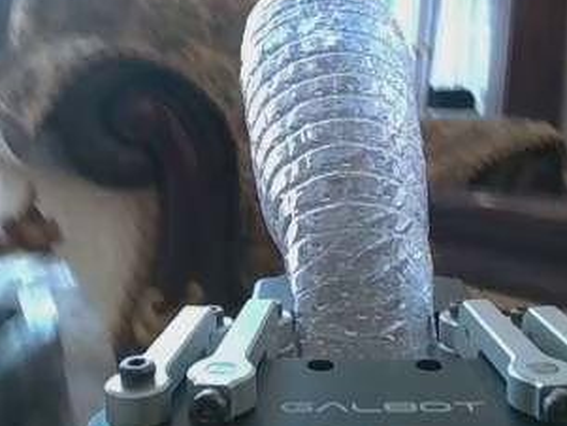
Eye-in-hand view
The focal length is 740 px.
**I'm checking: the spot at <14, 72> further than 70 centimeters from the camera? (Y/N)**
Y

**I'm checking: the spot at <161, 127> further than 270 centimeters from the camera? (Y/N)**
N

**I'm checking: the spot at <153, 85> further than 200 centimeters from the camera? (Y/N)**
N

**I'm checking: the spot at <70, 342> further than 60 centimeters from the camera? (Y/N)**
N

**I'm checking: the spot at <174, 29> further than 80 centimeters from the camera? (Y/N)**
Y

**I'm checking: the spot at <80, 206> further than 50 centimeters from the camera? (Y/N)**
Y

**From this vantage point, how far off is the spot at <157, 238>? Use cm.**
114.1 centimeters

